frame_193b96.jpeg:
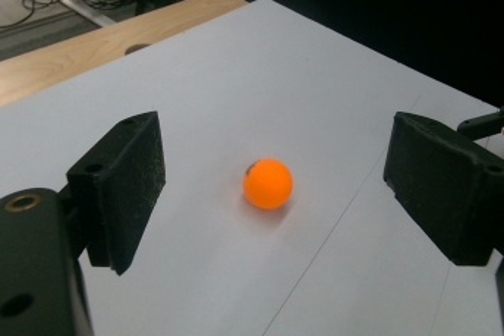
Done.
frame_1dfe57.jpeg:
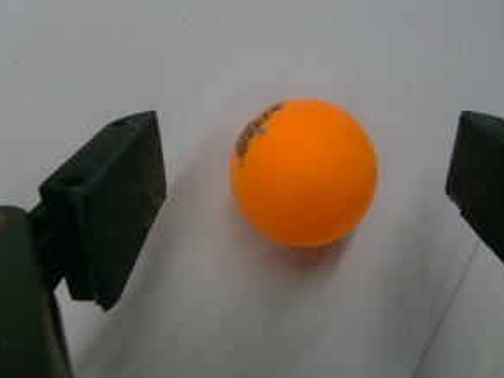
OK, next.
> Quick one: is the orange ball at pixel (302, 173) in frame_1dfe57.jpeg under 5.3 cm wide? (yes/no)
yes
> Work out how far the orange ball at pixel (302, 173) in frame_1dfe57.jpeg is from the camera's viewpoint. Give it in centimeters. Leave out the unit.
8.8
